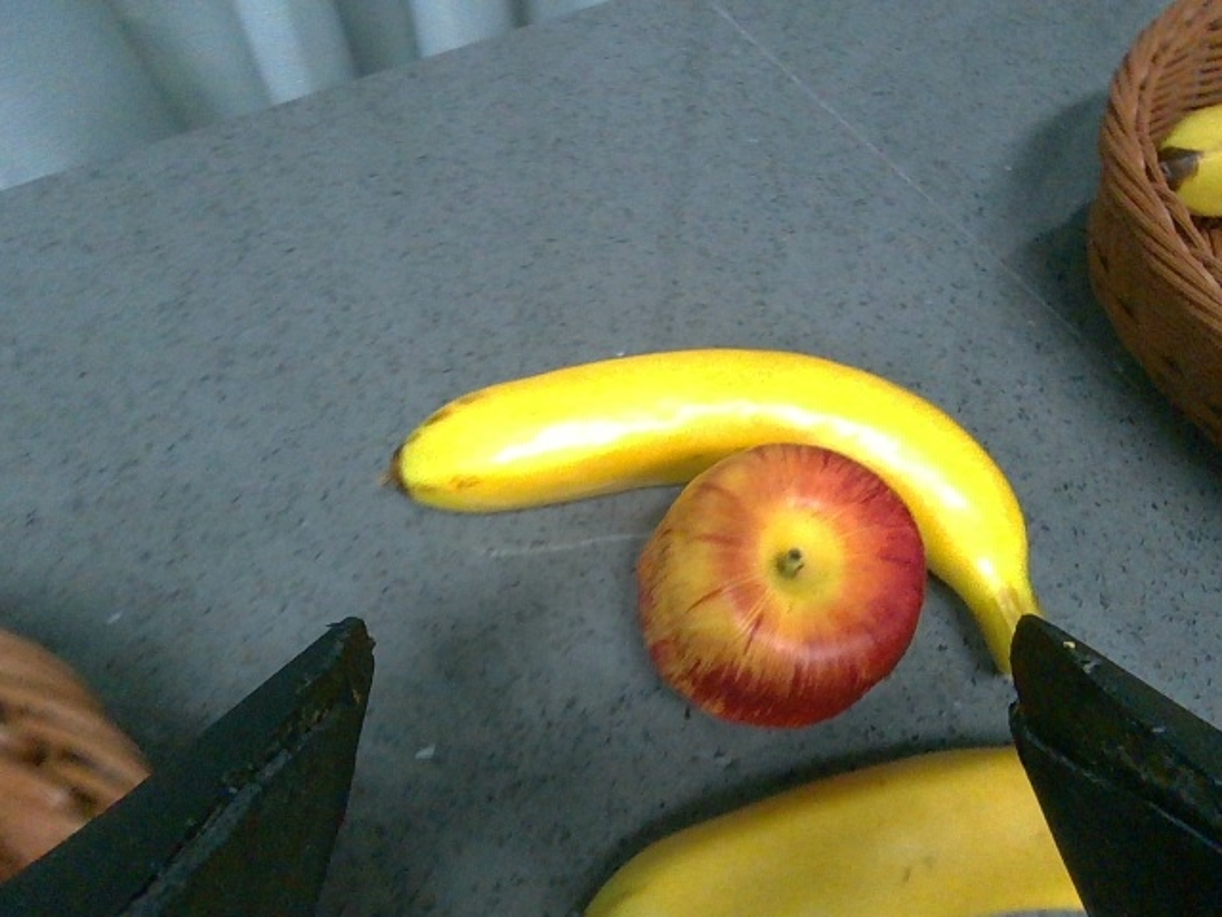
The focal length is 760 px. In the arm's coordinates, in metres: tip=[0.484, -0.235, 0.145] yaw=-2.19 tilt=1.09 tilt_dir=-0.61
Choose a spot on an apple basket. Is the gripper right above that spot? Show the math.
Apple basket: at (1156, 268)
Where the gripper would land: (632, 793)
Error right in the picture ≈ 0.153 m
Error up in the picture ≈ 0.137 m
Picture right, in the arm's axes = (cos(yaw), sin(yaw)) = (cos(-2.19), sin(-2.19)) = (-0.580, -0.814)
Picture up, in the arm's axes = (-sin(yaw), cos(yaw)) = (0.814, -0.580)
Move = error right * picture right + error up * picture up = 0.153 * (-0.580, -0.814) + 0.137 * (0.814, -0.580) = (0.023, -0.204) m
Goal = tip + move = (0.484, -0.235) + (0.023, -0.204) = (0.507, -0.439) m
Length of the move = sqrt(0.023^2 + (-0.204)^2) = 0.205 m
Lined up (within 0.02 m)? 0.205 >= 0.02, so no
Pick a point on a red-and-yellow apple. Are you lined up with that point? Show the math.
Red-and-yellow apple: at (783, 568)
Where the gripper would land: (632, 793)
Error right in the picture ≈ 0.031 m
Error up in the picture ≈ 0.038 m
Picture right, in the arm's axes = (cos(yaw), sin(yaw)) = (cos(-2.19), sin(-2.19)) = (-0.580, -0.814)
Picture up, in the arm's axes = (-sin(yaw), cos(yaw)) = (0.814, -0.580)
Move = error right * picture right + error up * picture up = 0.031 * (-0.580, -0.814) + 0.038 * (0.814, -0.580) = (0.013, -0.047) m
Goal = tip + move = (0.484, -0.235) + (0.013, -0.047) = (0.497, -0.282) m
Length of the move = sqrt(0.013^2 + (-0.047)^2) = 0.049 m
Lined up (within 0.02 m)? 0.049 >= 0.02, so no
